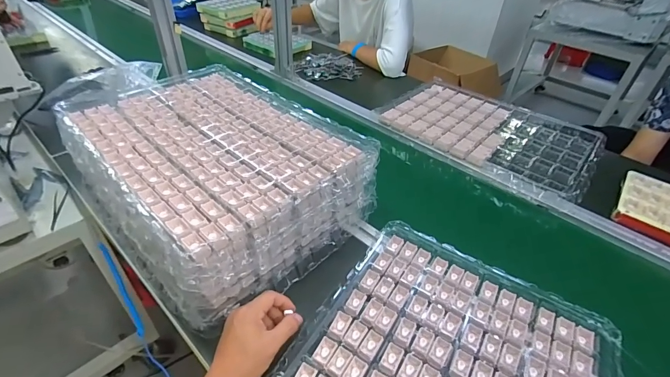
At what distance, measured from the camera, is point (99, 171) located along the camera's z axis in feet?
1.747

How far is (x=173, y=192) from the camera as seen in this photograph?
0.497 metres

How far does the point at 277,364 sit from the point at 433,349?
0.670 feet

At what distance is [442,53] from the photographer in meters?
2.578

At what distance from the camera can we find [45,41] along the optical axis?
1.310 m

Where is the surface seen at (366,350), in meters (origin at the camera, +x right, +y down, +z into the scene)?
(0.041, 0.214, 0.461)

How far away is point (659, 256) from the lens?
2.060 ft

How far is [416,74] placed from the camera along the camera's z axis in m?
2.272

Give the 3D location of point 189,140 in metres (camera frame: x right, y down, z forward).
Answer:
(-0.253, -0.084, 0.608)

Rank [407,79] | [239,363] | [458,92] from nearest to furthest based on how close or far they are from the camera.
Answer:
1. [239,363]
2. [458,92]
3. [407,79]

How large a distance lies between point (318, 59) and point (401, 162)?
0.541m

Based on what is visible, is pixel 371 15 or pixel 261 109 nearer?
pixel 261 109

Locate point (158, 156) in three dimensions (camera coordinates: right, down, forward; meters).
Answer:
(-0.286, -0.051, 0.566)

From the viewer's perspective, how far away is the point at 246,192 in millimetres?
505

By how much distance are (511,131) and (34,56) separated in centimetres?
155.1

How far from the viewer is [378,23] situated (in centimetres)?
128.6

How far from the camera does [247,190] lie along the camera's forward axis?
1.668 feet

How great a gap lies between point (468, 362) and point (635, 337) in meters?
0.613

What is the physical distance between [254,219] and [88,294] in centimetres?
125.1

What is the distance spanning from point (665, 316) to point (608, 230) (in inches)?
8.70

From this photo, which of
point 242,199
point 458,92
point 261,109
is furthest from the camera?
point 458,92

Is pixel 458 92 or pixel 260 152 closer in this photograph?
pixel 260 152
